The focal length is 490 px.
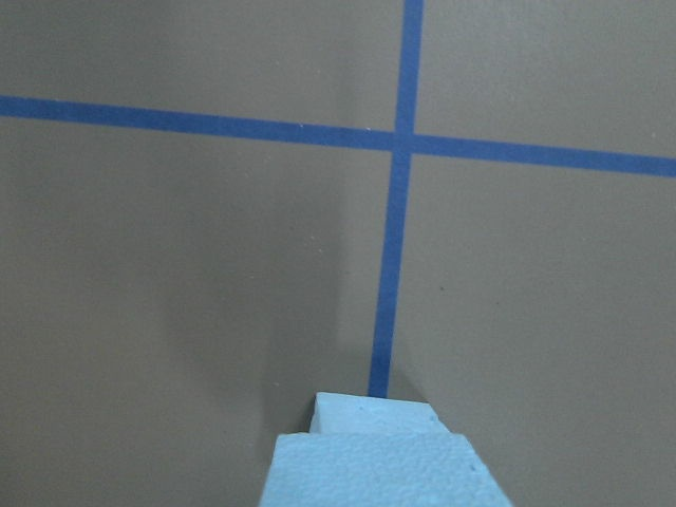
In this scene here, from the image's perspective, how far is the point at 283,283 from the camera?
9.65 inches

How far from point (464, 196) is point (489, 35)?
8.2cm

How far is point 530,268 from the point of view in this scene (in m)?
0.25

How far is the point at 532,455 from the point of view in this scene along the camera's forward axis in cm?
25.4

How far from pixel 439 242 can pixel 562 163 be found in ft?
0.24

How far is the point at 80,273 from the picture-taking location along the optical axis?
0.24 metres

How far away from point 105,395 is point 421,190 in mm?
188

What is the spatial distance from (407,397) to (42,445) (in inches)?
7.20

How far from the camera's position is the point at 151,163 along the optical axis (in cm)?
24.0

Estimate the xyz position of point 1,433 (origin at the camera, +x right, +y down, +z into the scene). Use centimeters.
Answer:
(-16.6, 8.8, 24.0)

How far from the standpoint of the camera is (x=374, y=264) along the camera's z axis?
24.7 centimetres

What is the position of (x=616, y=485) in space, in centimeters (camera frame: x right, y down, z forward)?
(14.6, 12.1, 25.6)

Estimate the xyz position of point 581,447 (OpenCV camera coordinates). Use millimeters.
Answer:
(127, 100, 255)

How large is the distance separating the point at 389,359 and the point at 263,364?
63 mm

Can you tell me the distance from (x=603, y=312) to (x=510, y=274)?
0.05 meters

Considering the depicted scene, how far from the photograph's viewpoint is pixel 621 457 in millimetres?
256

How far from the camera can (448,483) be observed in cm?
13.0

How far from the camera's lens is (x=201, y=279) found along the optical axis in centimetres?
24.3
